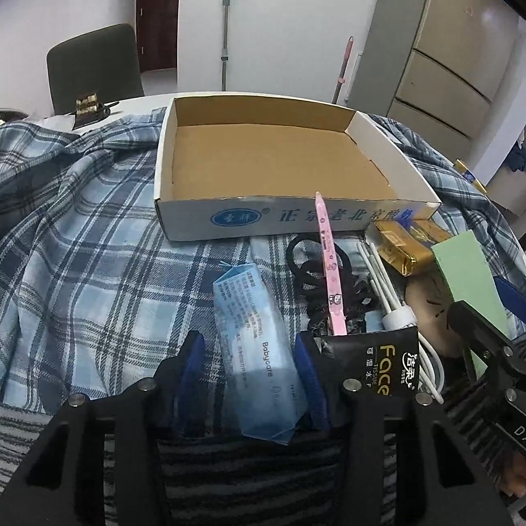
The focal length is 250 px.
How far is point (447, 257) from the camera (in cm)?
12.1
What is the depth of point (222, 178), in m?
0.206
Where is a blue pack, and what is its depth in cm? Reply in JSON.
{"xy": [269, 399], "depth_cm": 9.1}
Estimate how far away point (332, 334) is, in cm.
13.0
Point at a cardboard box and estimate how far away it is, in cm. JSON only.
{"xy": [242, 165], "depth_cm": 21.9}
